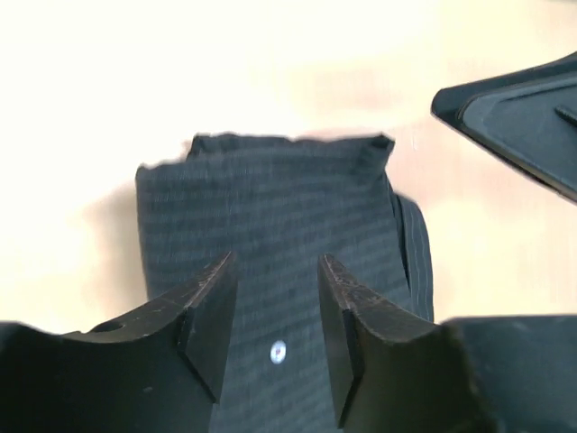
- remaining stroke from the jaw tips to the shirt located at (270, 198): 81 millimetres
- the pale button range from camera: 246 millimetres
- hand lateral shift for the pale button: 2 millimetres to the right
